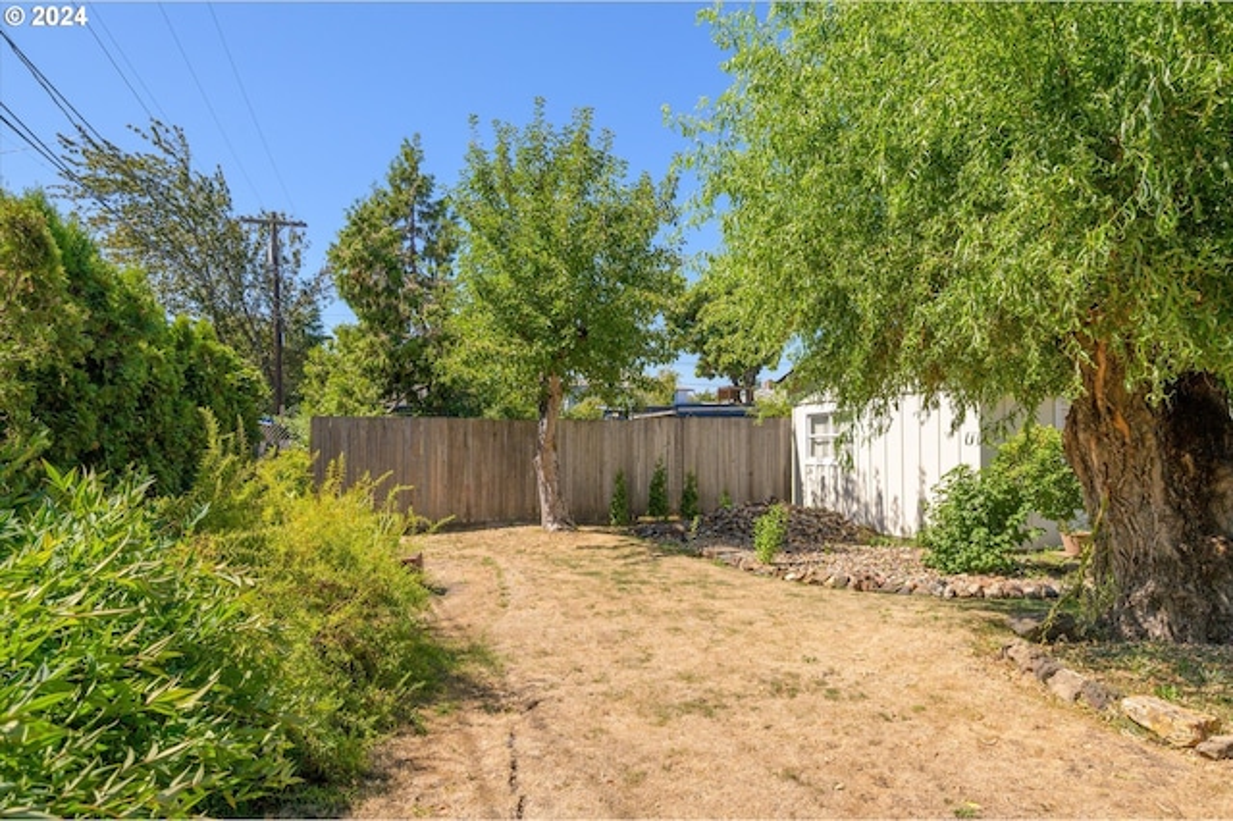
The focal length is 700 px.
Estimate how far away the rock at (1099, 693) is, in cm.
355.7
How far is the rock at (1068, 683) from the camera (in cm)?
374.4
